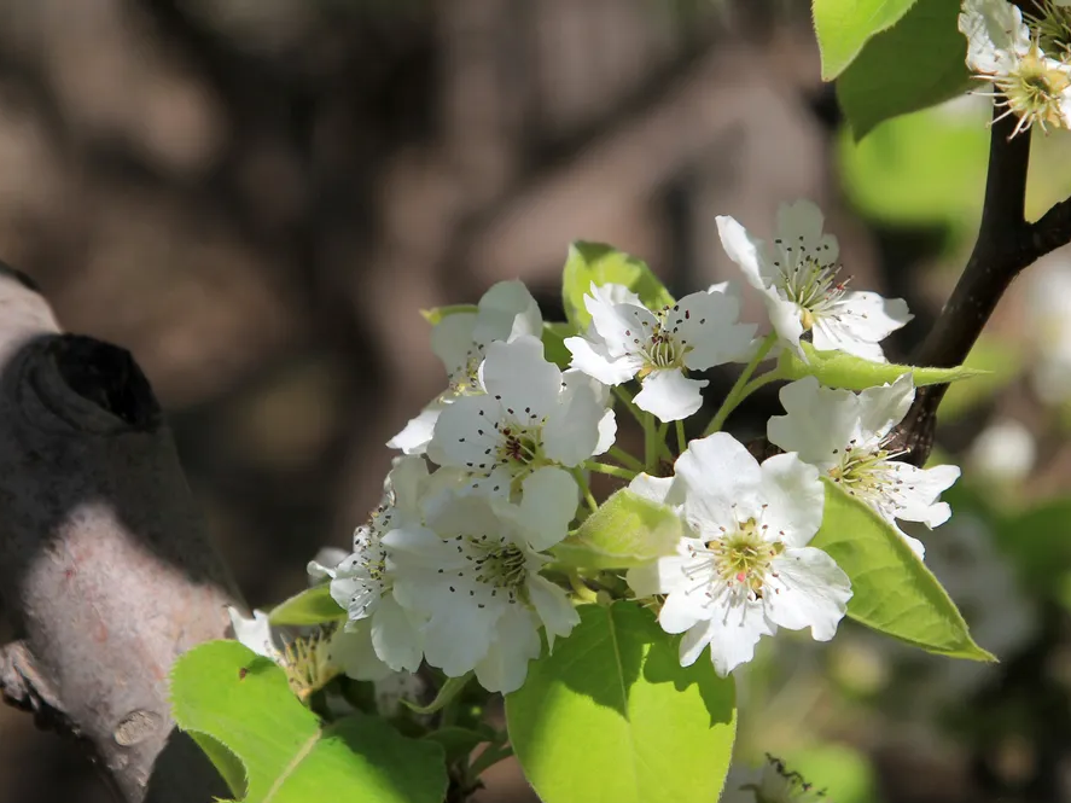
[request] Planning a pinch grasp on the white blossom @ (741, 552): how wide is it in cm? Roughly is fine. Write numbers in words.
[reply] three centimetres
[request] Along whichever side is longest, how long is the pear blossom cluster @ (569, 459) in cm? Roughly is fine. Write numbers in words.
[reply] ten centimetres
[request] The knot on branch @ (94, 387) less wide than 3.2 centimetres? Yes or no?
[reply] yes
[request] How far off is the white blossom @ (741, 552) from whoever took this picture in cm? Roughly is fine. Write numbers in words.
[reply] twenty-nine centimetres
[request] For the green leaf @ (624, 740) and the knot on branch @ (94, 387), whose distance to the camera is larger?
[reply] the knot on branch
